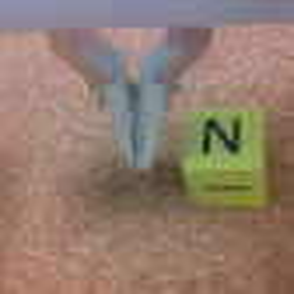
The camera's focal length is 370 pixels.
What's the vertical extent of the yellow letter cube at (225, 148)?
4.4 cm
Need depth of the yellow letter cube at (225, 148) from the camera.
15.0 cm
